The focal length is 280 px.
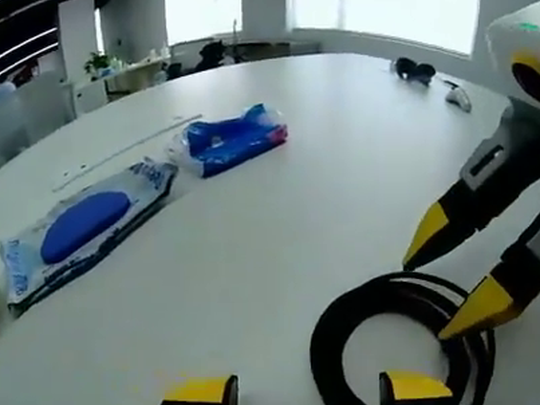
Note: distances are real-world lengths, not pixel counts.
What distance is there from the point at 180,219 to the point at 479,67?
2.227 m

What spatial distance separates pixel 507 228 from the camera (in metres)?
0.216

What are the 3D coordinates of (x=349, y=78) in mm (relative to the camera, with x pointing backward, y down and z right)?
(-795, -391, 229)

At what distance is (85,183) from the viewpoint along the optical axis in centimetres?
34.4

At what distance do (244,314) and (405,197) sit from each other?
0.193 meters

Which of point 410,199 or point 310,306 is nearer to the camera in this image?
point 310,306

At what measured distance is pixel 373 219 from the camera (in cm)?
23.3

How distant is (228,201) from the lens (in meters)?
0.266

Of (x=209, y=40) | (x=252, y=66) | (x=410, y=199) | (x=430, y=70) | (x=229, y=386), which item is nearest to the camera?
(x=229, y=386)

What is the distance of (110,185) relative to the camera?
29.9 centimetres

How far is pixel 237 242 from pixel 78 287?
14.3 cm

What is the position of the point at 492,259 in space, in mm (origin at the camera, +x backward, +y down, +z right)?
(-184, 40, 189)

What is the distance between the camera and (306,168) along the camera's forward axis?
31.0 centimetres

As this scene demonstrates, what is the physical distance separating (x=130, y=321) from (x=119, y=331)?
11 mm

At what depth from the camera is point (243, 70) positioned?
38.70 inches

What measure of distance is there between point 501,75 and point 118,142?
2225 mm

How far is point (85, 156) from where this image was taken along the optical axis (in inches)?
17.28

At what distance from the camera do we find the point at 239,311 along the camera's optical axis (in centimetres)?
16.6

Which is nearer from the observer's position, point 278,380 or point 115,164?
point 278,380

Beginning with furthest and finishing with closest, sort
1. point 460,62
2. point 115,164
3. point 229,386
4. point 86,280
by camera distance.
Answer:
1. point 460,62
2. point 115,164
3. point 86,280
4. point 229,386

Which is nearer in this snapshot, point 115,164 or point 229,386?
point 229,386

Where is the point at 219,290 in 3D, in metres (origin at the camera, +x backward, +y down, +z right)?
(-0.181, 0.057, -0.035)
